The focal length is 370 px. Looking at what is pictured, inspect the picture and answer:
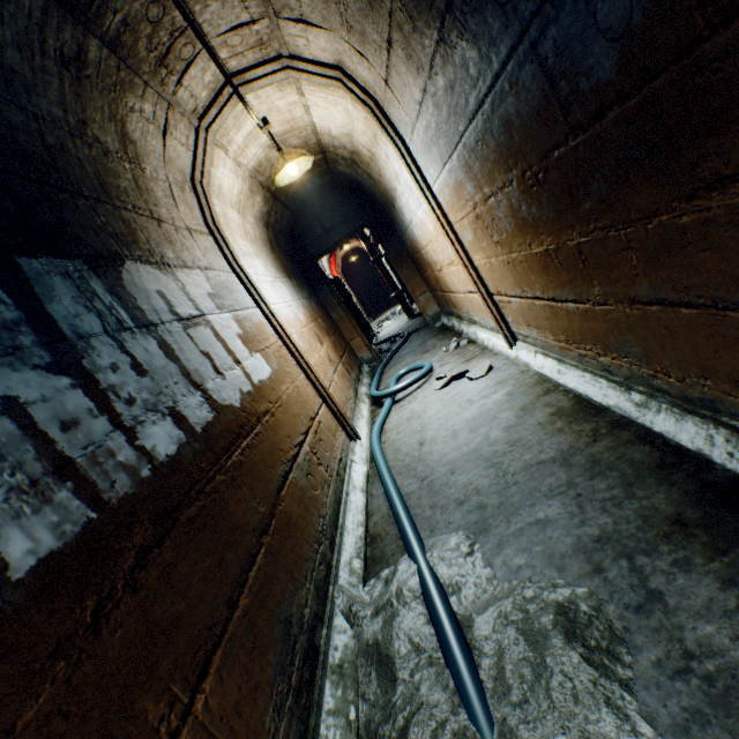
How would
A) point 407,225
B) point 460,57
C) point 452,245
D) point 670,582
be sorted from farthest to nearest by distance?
point 407,225, point 452,245, point 460,57, point 670,582

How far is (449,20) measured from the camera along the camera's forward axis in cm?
143

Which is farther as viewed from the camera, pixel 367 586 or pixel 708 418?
pixel 367 586

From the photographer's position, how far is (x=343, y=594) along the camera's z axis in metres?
1.69

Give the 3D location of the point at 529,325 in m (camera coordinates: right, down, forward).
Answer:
(1.14, -0.32, 2.63)

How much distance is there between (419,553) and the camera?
5.56 ft

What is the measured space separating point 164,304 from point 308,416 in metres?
1.27

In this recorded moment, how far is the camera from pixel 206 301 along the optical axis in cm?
226

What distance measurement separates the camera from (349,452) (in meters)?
3.13

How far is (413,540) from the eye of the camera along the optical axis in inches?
70.6

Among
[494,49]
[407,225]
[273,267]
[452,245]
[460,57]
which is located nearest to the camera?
[494,49]

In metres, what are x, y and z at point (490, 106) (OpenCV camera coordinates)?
(0.50, -1.08, 1.52)

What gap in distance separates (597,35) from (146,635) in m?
1.84

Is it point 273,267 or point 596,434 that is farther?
point 273,267

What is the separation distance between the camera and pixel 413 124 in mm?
2441

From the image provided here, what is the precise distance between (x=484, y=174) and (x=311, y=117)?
2.59 m

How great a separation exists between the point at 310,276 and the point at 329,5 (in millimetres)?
4488

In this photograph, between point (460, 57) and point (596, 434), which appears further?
point (596, 434)

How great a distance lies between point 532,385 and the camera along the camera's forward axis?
8.79 feet

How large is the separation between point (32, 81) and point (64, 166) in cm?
33

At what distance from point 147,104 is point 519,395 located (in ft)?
10.1

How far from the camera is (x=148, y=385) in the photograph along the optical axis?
1.40 metres

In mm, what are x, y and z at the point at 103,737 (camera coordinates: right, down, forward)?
(-522, 721, 724)
